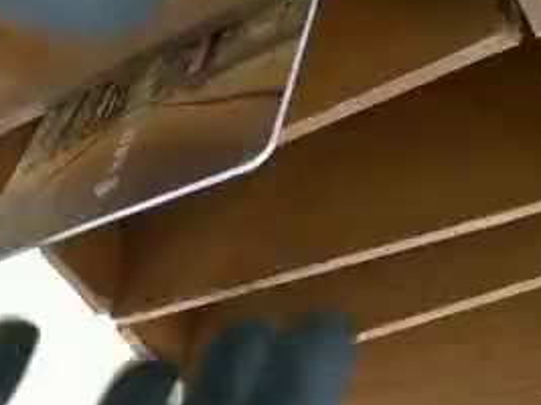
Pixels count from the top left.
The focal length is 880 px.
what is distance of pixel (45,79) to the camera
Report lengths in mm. Around 153 mm
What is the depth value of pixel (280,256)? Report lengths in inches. Around 6.6 in
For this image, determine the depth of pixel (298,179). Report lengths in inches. Around 6.9 in
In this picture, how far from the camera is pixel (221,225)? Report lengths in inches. Around 7.1 in
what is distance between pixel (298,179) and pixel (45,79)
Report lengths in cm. Around 5.3 cm
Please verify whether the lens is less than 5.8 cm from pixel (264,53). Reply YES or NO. NO
